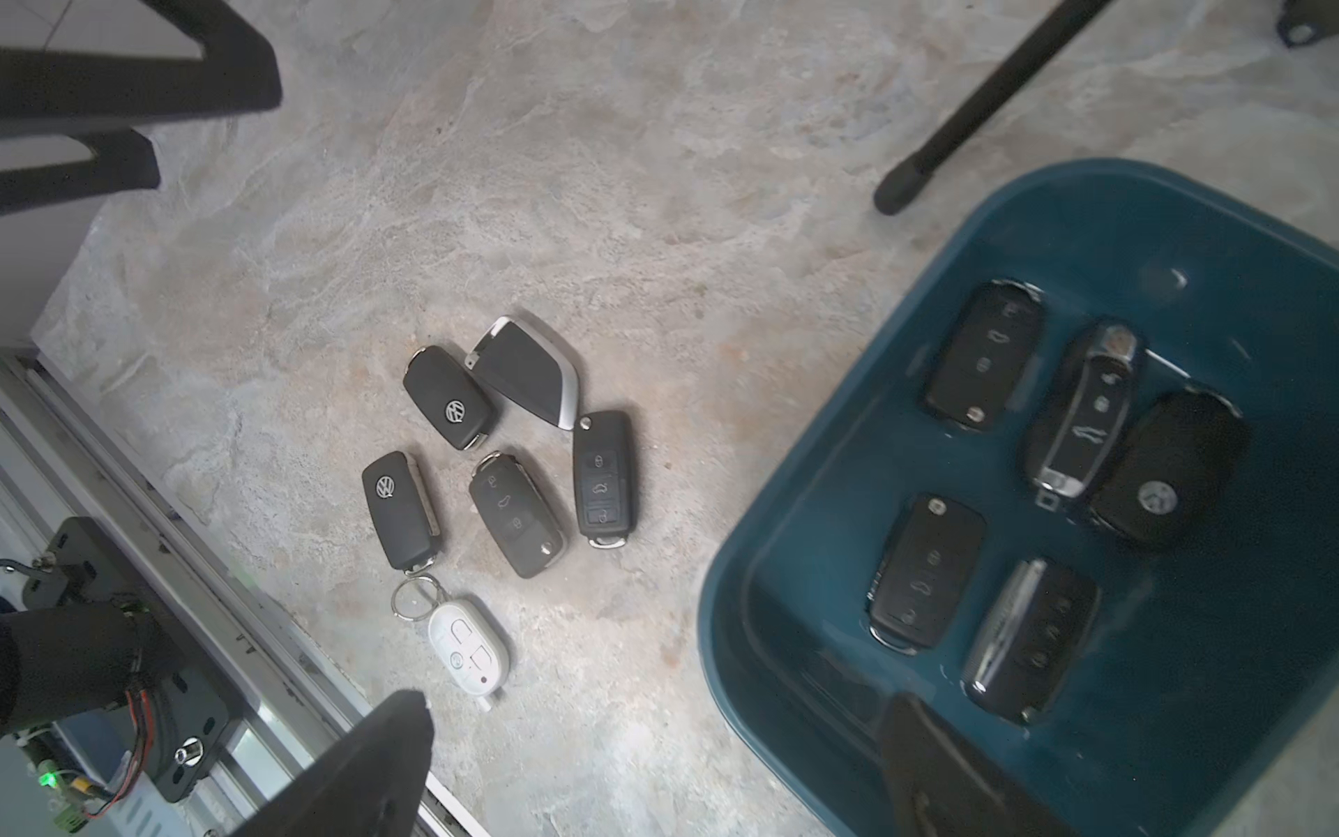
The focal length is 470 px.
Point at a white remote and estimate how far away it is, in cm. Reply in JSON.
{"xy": [462, 637], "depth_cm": 26.6}
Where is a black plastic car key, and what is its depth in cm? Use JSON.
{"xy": [983, 358], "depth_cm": 21.6}
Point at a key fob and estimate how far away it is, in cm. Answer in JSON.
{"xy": [513, 510], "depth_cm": 26.4}
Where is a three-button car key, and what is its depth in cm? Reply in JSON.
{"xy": [932, 547], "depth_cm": 21.3}
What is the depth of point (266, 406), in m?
0.334
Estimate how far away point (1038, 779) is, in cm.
19.3
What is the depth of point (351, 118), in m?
0.350
